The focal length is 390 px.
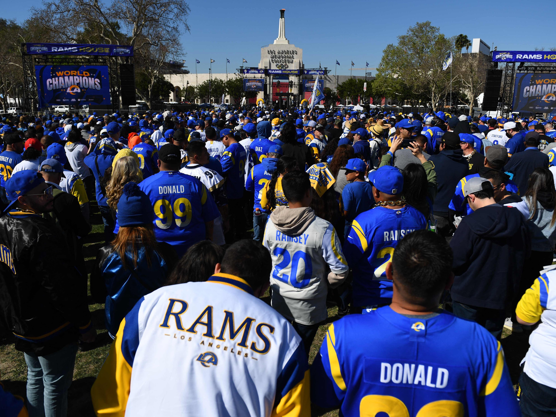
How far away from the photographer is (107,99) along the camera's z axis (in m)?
25.3

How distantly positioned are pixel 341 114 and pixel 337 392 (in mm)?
22375

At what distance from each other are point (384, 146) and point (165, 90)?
244ft

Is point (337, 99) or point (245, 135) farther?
point (337, 99)

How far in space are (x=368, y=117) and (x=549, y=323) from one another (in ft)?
59.9

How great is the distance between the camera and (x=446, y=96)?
54349 mm

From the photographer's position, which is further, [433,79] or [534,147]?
[433,79]

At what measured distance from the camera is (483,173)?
4.65 m

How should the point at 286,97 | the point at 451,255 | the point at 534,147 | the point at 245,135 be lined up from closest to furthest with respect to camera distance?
1. the point at 451,255
2. the point at 534,147
3. the point at 245,135
4. the point at 286,97

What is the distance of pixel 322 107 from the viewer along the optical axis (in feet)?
162

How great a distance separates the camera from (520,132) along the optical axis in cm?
990

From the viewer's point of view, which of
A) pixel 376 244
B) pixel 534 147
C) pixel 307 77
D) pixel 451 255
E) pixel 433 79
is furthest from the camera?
pixel 307 77

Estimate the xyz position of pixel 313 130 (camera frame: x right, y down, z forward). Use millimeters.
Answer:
(1082, -2402, 11882)

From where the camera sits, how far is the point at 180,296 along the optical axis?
164cm

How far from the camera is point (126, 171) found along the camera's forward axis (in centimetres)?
448

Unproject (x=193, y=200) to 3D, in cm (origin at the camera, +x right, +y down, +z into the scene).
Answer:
(-91, -8, 411)

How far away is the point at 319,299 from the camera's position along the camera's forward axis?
318 cm

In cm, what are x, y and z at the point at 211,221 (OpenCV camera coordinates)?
(-75, 15, 434)

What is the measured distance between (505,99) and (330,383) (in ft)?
133

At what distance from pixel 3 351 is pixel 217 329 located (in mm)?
4071

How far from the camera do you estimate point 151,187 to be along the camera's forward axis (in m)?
3.97

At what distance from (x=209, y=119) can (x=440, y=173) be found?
1120 cm
